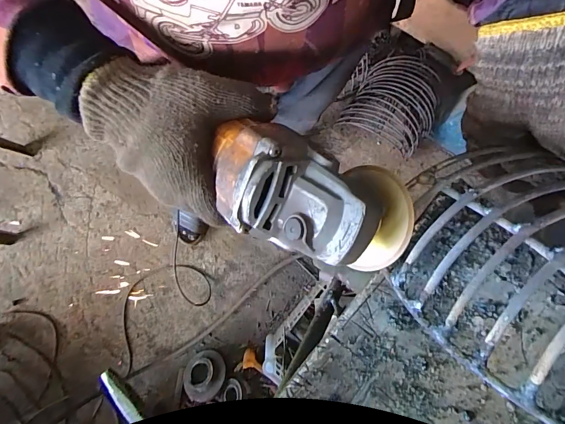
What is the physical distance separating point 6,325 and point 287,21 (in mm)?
1297

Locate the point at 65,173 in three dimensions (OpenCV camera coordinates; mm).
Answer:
(-715, -126, 1164)

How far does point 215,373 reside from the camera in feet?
3.33

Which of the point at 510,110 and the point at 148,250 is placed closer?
the point at 510,110

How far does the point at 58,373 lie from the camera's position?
3.573 ft

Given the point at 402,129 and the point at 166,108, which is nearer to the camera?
the point at 166,108

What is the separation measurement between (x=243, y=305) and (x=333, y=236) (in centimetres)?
95.5

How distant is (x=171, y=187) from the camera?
245 millimetres

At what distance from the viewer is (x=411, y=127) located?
1.09 m

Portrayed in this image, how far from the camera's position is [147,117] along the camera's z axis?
0.23m

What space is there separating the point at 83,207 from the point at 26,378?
0.55 meters

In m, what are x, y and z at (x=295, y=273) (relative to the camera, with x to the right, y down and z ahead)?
(0.040, 0.196, 1.125)

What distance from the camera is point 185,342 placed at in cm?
108.4

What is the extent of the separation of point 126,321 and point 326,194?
1083 millimetres

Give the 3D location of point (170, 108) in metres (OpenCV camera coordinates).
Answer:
(-0.075, -0.069, 0.235)

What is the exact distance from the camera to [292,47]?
0.26 meters

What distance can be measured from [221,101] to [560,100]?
0.713ft

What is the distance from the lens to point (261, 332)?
3.591 ft

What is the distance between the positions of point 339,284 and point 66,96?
1.693 feet

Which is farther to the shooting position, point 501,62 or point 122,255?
point 122,255

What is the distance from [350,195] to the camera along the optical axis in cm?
20.5
